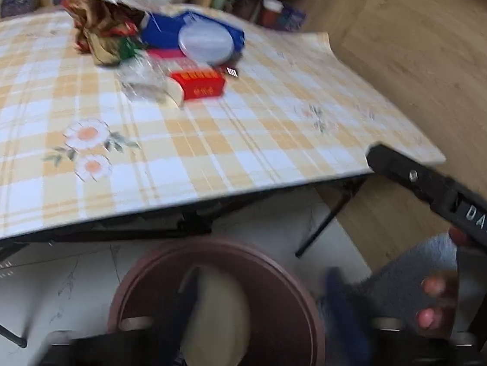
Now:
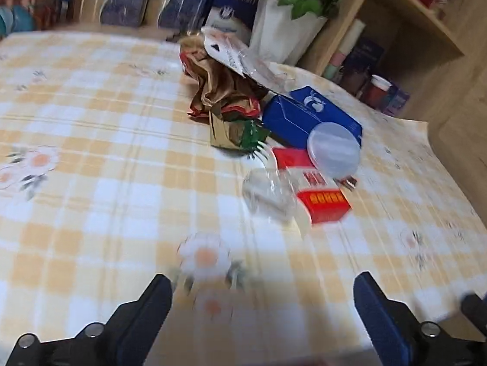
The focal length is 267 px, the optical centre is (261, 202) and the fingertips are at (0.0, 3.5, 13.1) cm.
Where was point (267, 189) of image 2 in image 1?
[139, 76]
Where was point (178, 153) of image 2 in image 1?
[67, 75]
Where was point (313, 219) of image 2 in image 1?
[186, 91]
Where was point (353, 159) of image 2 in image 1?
[223, 45]
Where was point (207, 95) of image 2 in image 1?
[88, 28]
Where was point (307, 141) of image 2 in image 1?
[178, 39]
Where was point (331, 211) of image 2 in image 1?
[206, 85]
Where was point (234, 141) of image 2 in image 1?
[111, 51]
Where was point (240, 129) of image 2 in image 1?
[115, 42]
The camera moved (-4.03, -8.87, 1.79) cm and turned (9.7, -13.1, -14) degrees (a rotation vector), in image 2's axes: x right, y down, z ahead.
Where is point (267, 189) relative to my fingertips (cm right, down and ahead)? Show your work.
Match in image 1: (139, 76)
Lens distortion: too large to triangulate
Estimated depth ~ 23.6 cm
Right of the camera = (x - centre x) * depth / focal length = (267 - 261) * 23.6 / 267 = 0.5 cm
Down from the camera = (y - centre y) * depth / focal length = (189 - 202) * 23.6 / 267 = -1.1 cm
From the fingertips = (right, down, depth) - fingertips = (0.5, -1.1, 23.6) - (0.0, 3.5, 13.1) = (0.5, -4.6, 10.5) cm
Between the fingers? no
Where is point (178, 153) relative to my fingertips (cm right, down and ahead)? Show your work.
Match in image 1: (67, 75)
Lens distortion: too large to triangulate
Estimated depth ~ 25.1 cm
Right of the camera ~ -8.1 cm
Down from the camera ~ -4.9 cm
From the fingertips = (right, down, depth) - fingertips = (-8.1, -4.9, 25.1) - (0.0, 3.5, 13.1) = (-8.1, -8.4, 12.0) cm
Between the fingers? no
